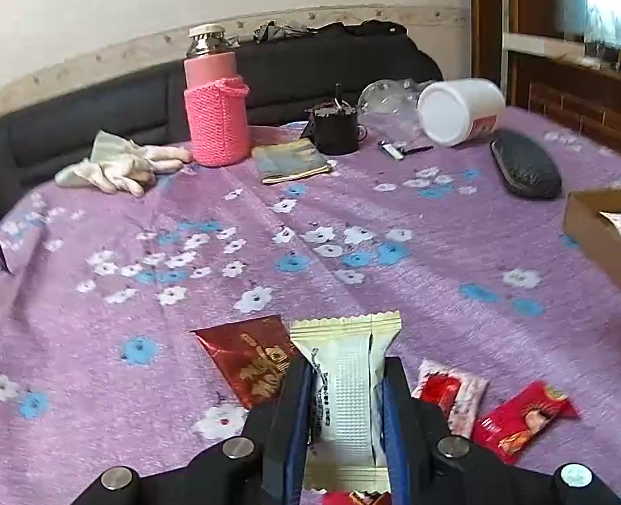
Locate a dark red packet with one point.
(250, 360)

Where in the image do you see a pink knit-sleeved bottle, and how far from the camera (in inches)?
(215, 117), 19 inches

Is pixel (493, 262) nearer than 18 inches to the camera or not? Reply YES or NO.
YES

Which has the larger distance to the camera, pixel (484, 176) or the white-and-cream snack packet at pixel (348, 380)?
pixel (484, 176)

